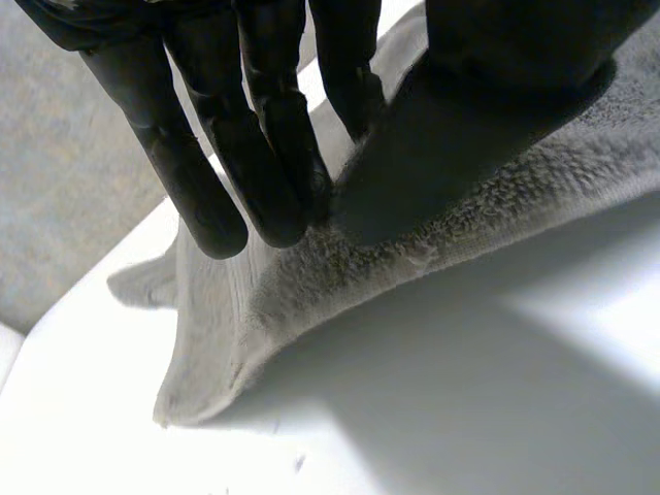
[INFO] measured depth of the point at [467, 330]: 15.4 cm
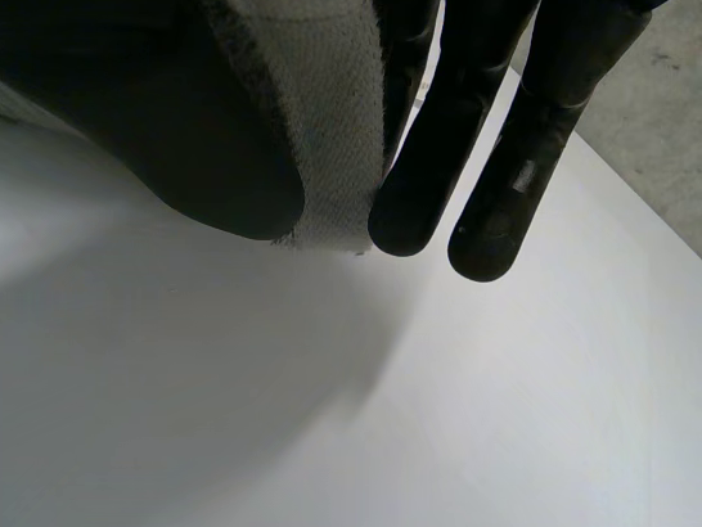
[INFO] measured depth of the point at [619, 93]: 57.2 cm
